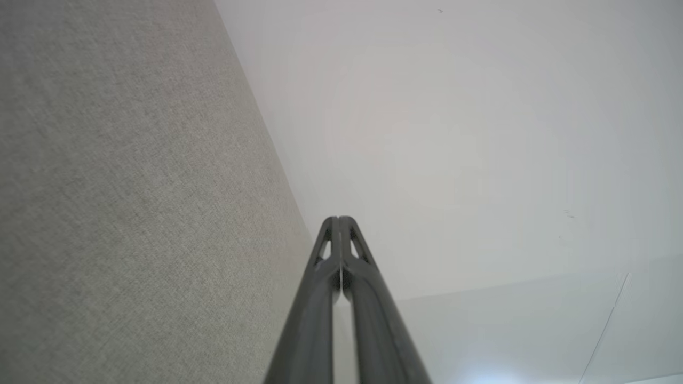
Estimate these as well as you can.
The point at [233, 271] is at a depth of 23.0cm.
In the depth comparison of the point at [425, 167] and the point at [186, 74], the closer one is the point at [186, 74].
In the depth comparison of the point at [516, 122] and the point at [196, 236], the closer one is the point at [196, 236].
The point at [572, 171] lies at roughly 56.5cm from the camera.
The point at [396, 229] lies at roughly 72.6cm from the camera.
